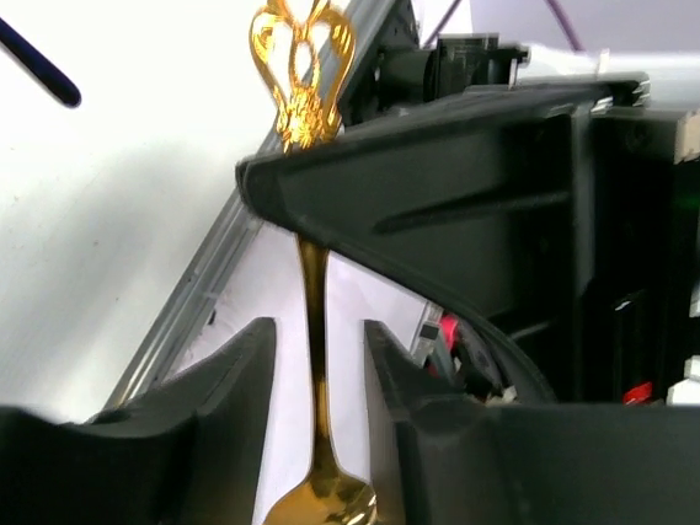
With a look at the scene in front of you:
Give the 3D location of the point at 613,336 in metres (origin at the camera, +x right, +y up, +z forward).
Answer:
(0.069, -0.019, 0.128)

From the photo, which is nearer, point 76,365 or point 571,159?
point 571,159

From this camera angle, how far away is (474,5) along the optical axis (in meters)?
0.721

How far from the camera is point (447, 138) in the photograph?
0.121 metres

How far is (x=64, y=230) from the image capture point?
252mm

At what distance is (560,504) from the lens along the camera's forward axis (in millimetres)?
39

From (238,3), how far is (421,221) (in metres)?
0.281

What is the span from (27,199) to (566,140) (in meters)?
0.240

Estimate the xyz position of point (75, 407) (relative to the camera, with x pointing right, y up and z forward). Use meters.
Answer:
(-0.162, -0.086, 0.276)

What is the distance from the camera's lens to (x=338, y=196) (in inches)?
4.72

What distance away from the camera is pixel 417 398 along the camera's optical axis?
8.8 centimetres

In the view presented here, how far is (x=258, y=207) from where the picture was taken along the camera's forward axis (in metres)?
0.118

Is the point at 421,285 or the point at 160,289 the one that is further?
the point at 160,289

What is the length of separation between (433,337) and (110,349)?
0.646 meters

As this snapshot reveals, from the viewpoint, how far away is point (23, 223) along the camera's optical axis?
0.763ft

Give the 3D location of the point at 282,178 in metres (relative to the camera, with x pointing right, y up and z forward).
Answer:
(-0.016, 0.020, 0.116)

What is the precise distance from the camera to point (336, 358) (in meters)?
0.546

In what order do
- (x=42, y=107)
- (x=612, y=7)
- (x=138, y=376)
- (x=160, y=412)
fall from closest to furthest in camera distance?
(x=160, y=412), (x=42, y=107), (x=138, y=376), (x=612, y=7)

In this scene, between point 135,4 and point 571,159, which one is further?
point 135,4

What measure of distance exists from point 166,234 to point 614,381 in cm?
27.0

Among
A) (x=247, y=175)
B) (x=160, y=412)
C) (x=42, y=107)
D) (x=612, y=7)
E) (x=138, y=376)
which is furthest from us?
(x=612, y=7)

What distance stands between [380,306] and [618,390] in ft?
1.732

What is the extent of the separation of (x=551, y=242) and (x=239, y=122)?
0.278 m
